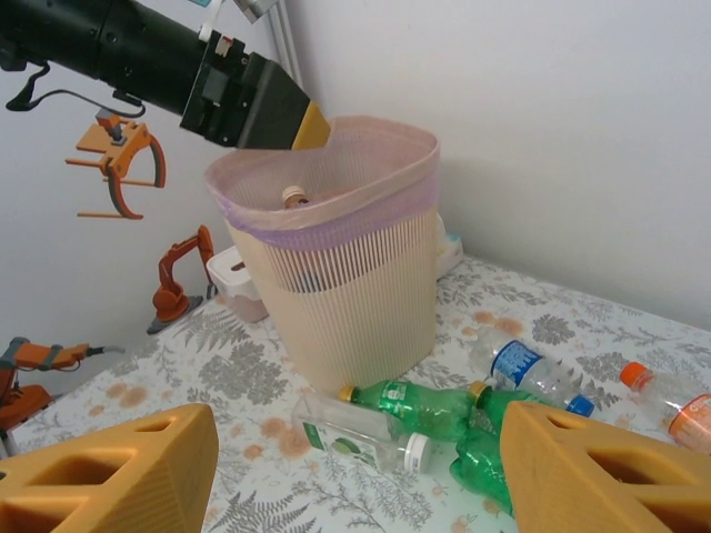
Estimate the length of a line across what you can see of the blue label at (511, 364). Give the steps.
Actual span: about 4.6 cm
Edges: (501, 376), (526, 348)
Apparent span = sqrt((526 - 501)^2 + (376 - 348)^2) = 38 px
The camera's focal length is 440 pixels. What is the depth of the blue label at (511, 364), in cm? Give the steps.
Distance = focal length * actual span / apparent span = 440 * 4.6 / 38 = 53.3 cm
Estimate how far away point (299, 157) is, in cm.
62.3
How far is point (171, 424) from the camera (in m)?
0.08
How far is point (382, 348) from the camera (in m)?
0.55
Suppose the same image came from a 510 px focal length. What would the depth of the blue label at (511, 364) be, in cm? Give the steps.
Distance = focal length * actual span / apparent span = 510 * 4.6 / 38 = 61.7 cm
